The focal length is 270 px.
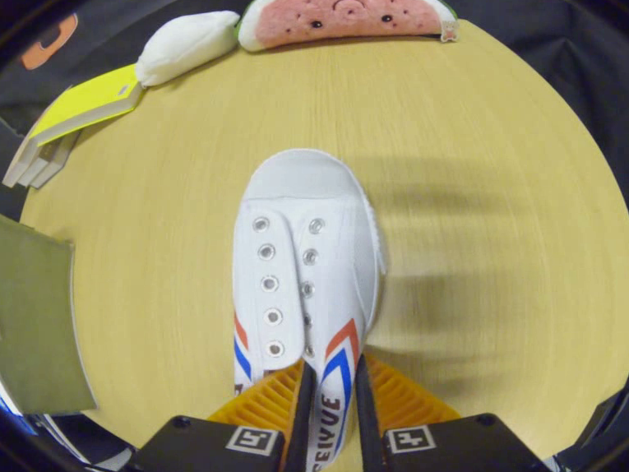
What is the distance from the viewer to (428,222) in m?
0.155

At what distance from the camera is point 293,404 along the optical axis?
0.300 ft

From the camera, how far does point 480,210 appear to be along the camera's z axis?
0.148 meters

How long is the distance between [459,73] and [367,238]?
0.231 metres

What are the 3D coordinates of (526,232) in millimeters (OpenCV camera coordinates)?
(142, -6, 136)

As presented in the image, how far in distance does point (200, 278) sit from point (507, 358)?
215 millimetres

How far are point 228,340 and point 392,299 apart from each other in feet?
0.352

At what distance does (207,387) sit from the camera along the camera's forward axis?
145 mm

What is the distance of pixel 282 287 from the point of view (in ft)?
0.445

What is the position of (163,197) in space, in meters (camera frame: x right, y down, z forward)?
(-0.139, -0.042, 0.212)

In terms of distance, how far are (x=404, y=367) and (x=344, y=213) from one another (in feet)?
0.363

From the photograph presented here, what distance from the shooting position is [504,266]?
0.441 feet

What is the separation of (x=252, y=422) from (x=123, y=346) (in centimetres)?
19.4

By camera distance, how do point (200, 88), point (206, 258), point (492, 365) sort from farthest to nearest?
point (200, 88)
point (206, 258)
point (492, 365)

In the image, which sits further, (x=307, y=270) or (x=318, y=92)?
(x=318, y=92)

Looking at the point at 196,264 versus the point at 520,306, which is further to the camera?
the point at 196,264

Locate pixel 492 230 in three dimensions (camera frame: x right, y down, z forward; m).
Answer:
(0.114, -0.006, 0.143)

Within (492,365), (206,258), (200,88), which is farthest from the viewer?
(200,88)

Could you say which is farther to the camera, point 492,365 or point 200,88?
point 200,88

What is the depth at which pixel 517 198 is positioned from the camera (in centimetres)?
14.5

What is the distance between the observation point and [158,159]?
238 millimetres

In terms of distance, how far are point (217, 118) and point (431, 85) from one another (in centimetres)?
20.8

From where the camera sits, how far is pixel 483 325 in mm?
128
